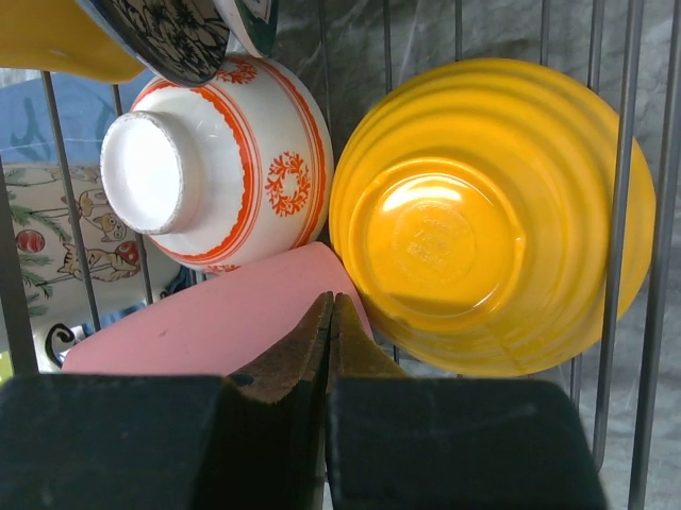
1. What's the range from the camera to the point at column 120, row 418 (m)?
0.032
2. please estimate depth for the point at column 42, row 334
(in m)
0.211
3. When you look at this picture and think about how far things are from the camera, which would you say is nearer, the point at column 145, row 431 or the point at column 213, row 152?
point at column 145, row 431
